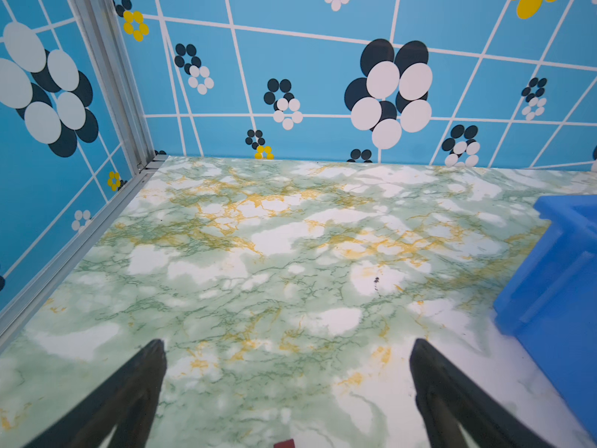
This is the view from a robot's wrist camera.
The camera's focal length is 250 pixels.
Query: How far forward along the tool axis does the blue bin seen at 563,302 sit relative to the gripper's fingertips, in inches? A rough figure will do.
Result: Still 3 inches.
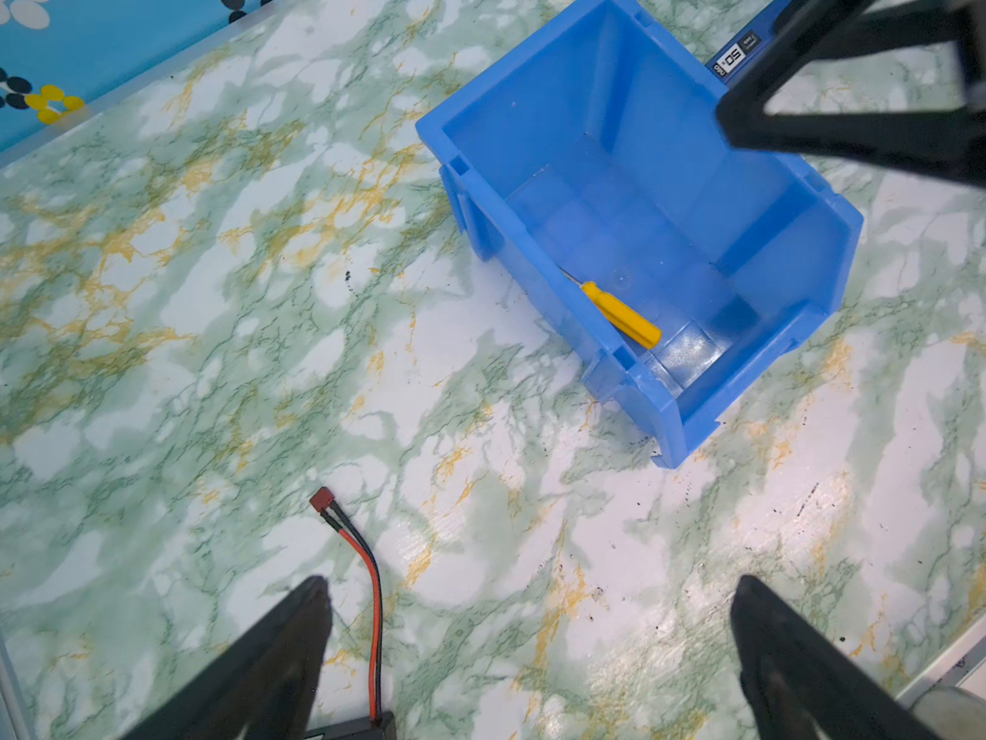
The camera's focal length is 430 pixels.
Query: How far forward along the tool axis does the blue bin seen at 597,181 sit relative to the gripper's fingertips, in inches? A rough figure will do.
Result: Still 12 inches.
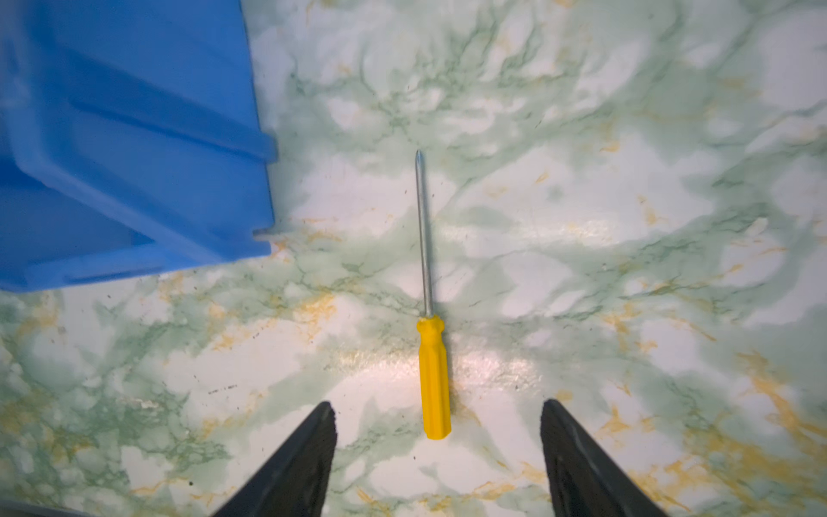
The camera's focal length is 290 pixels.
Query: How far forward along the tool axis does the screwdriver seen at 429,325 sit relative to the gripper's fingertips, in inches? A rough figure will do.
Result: Still 3 inches.
